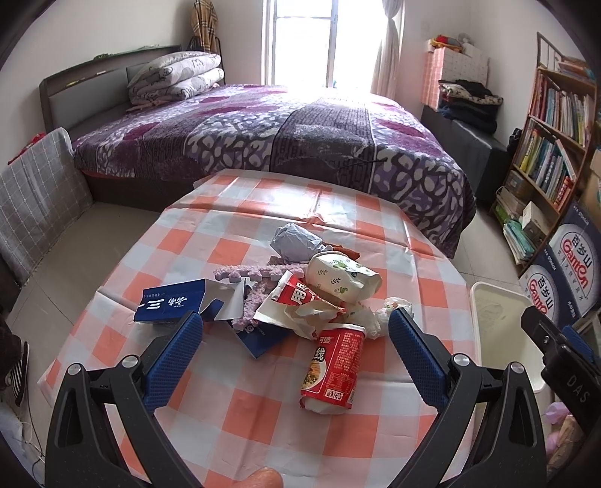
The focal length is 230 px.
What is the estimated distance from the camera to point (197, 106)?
962 millimetres

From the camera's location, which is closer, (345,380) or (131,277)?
(345,380)

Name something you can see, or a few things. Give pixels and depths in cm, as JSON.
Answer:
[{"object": "red can", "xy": [332, 370], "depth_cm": 20.6}]

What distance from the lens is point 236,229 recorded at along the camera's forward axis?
40.2 centimetres

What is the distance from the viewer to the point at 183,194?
708mm

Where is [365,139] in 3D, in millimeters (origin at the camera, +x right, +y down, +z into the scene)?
(185, -293, 551)

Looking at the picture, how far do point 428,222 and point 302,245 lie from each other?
1.308 ft

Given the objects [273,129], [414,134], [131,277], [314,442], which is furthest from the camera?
[414,134]

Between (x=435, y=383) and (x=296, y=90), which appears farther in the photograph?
(x=296, y=90)

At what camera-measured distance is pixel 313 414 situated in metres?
0.205

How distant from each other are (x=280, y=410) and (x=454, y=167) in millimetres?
683

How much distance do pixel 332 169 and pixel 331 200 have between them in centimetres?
11.7

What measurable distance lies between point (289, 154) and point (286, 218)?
0.754 ft

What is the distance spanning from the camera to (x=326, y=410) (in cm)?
18.7

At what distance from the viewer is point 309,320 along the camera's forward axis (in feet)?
0.785

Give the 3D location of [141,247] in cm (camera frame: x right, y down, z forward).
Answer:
(-28.8, -0.2, 36.2)

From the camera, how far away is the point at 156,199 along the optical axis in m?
0.775

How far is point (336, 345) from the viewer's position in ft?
0.736
